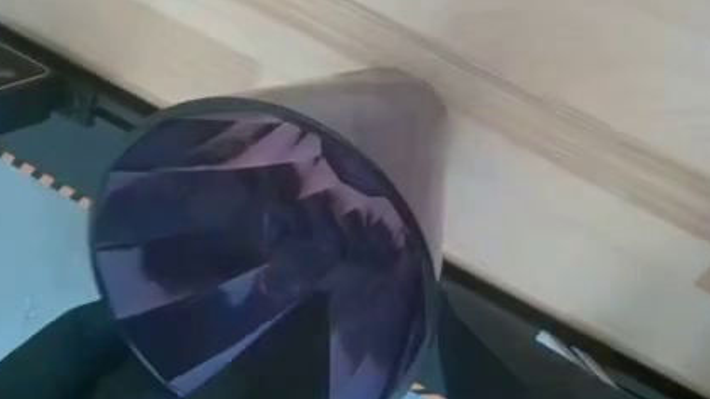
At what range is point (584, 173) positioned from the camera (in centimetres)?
25.0

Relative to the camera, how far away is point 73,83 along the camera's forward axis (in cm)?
29.0

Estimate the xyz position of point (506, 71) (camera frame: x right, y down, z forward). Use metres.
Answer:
(0.065, -0.055, 0.243)

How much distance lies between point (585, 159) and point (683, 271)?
7.0cm

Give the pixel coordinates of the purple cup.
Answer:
(281, 261)

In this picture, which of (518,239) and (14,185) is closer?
(518,239)

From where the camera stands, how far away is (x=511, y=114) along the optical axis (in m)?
0.25

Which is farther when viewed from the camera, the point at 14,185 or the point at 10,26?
the point at 14,185

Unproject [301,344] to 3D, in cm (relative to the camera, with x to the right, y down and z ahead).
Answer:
(-0.8, 2.1, 7.8)

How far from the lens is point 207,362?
135 millimetres

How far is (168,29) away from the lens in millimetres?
275

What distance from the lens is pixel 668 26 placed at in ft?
0.73

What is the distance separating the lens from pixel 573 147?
247 millimetres

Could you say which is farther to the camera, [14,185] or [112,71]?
[14,185]

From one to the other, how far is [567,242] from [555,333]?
0.05 m

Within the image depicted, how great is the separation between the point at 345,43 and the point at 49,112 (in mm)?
165

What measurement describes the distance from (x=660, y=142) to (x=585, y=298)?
0.265 feet

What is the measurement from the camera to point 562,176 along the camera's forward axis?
25.3cm
